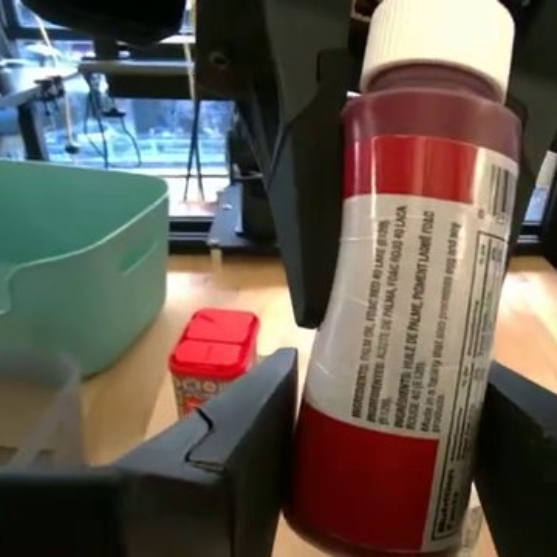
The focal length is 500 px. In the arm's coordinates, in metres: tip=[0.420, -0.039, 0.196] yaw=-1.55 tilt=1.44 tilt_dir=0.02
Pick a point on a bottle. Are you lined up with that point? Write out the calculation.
Bottle: pixel (393, 395)
Where the gripper would land, going straight down: (374, 370)
Gap right in the image ≈ -0.001 m
Gap up in the image ≈ -0.027 m
Image right, in the arm's axes = (cos(yaw), sin(yaw)) = (cos(-1.55), sin(-1.55)) = (0.021, -1.000)
Image up, in the arm's axes = (-sin(yaw), cos(yaw)) = (1.000, 0.021)
Move = gap right * image right + gap up * image up = -0.001 * (0.021, -1.000) + (-0.027) * (1.000, 0.021) = (-0.027, 0.000) m
Goal = tip + move = (0.420, -0.039) + (-0.027, 0.000) = (0.393, -0.039) m
Length of the move = sqrt((-0.027)^2 + 0.000^2) = 0.027 m
Lined up (within 0.02 m)? 0.027 >= 0.02, so no
